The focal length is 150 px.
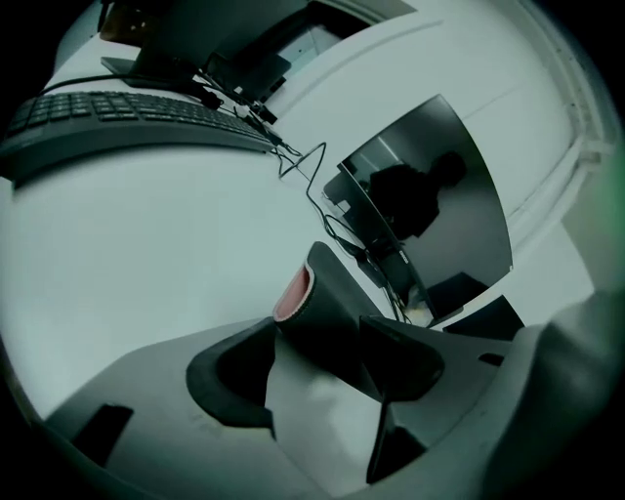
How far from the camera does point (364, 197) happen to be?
35.8cm

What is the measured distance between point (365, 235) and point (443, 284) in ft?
1.00

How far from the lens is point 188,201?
0.326 feet

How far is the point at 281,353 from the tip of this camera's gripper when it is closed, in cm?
5.2

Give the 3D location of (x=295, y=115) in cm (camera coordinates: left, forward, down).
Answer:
(8.1, 47.1, -53.4)

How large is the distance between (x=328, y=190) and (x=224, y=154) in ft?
1.13

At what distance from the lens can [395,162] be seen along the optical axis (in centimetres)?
30.6

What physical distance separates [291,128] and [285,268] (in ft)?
2.00

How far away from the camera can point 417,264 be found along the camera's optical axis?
1.240 ft

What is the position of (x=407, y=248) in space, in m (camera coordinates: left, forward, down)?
(-0.256, 0.372, 0.000)

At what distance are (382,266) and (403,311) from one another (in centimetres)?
20.9

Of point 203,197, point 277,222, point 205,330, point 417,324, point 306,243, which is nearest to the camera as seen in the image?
point 205,330

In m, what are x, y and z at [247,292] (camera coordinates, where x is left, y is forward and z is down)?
(0.052, 0.105, 0.034)

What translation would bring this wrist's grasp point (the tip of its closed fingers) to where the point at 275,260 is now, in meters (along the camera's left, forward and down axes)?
(0.050, 0.041, -0.041)

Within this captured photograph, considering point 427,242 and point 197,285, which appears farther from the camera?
point 427,242

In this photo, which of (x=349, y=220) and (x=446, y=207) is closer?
(x=446, y=207)

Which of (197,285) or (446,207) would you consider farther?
(446,207)

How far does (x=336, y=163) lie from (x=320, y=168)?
6.2cm

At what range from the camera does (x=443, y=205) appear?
1.005 feet

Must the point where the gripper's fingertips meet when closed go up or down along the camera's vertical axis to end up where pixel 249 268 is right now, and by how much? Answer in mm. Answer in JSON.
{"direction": "up", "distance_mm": 37}

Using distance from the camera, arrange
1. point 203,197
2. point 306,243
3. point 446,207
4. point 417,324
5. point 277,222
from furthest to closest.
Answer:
point 417,324 → point 446,207 → point 306,243 → point 277,222 → point 203,197

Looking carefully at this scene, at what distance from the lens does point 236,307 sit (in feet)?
0.30

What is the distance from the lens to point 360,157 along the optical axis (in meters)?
0.32

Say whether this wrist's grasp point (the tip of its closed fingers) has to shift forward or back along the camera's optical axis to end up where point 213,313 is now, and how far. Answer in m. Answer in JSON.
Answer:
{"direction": "back", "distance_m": 0.033}

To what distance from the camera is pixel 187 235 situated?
8.7 cm

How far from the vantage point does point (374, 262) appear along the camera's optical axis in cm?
41.7
